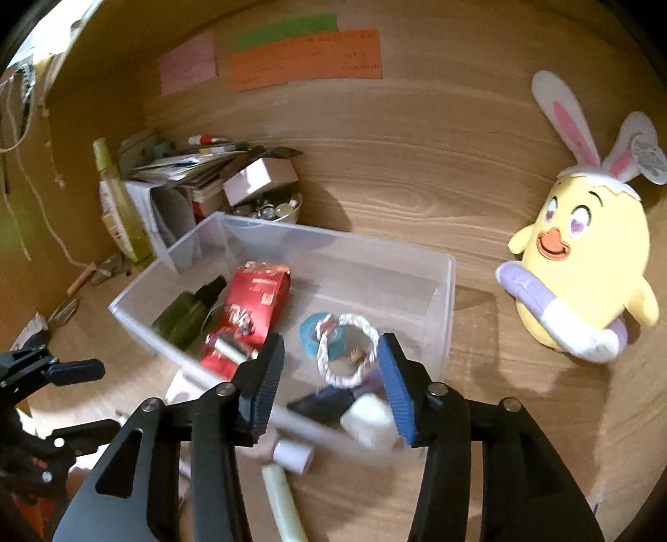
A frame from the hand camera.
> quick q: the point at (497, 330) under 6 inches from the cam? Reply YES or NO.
NO
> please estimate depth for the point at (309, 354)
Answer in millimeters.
217 millimeters
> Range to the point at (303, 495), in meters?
0.128 meters
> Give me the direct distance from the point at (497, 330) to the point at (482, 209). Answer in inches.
5.8 inches
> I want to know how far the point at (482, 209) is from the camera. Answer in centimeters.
26.8 centimeters
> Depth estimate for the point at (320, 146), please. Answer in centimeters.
30.2 centimeters
